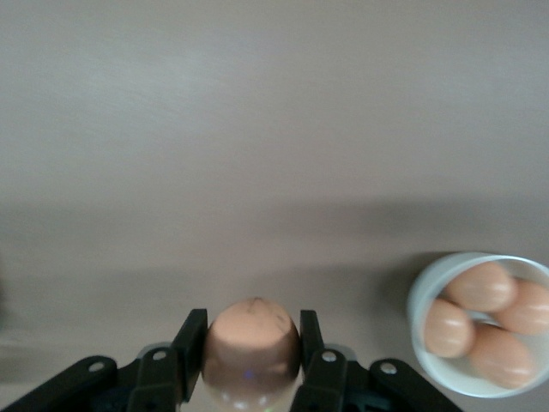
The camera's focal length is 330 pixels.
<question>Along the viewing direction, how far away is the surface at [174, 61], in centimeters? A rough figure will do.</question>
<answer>Close to 26cm.</answer>
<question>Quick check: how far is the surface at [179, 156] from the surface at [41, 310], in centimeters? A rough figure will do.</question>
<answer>Best guess: 19cm.</answer>
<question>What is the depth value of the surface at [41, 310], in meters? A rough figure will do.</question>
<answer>It's about 0.30m away.</answer>
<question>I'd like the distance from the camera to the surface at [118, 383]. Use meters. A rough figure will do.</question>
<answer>Close to 0.11m.</answer>
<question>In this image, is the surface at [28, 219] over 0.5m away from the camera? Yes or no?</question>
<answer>No</answer>
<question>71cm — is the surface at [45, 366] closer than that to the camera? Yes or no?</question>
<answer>Yes</answer>
